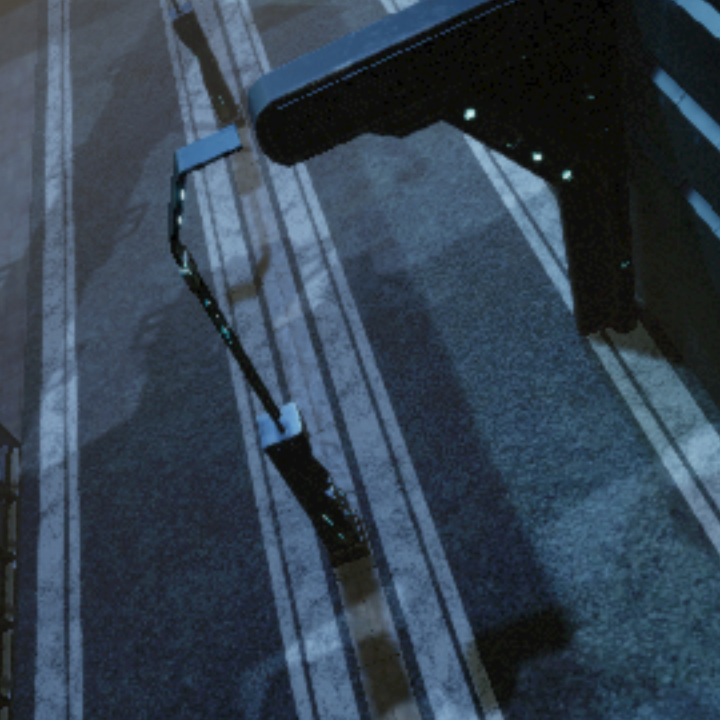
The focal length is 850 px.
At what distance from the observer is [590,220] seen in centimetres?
1074

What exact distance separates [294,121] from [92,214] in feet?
35.9

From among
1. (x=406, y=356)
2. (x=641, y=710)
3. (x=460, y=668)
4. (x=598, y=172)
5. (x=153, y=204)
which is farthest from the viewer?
(x=153, y=204)

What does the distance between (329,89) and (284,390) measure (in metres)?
5.48

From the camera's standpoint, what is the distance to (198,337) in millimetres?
14637

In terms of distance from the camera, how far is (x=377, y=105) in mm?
8925

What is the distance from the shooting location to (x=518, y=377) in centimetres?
1190

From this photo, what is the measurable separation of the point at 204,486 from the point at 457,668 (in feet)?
15.8

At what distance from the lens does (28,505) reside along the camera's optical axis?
43.1ft

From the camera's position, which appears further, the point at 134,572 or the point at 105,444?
the point at 105,444

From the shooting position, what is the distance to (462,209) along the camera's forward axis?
14733 millimetres

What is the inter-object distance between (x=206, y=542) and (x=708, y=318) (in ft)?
22.6

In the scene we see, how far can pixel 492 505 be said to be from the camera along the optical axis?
34.8 ft

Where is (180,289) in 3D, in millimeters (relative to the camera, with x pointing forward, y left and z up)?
(15728, 3317, 1182)

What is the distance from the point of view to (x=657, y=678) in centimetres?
857

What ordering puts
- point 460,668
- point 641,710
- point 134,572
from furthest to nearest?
point 134,572 > point 460,668 > point 641,710

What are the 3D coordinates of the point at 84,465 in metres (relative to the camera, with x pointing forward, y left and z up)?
(13.36, 4.45, -1.74)

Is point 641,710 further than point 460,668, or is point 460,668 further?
point 460,668

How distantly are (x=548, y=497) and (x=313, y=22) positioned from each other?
14.5 metres

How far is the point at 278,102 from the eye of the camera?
28.3 ft

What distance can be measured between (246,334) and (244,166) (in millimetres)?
4891

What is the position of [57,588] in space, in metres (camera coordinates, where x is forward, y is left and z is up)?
(11.78, 4.41, -3.33)
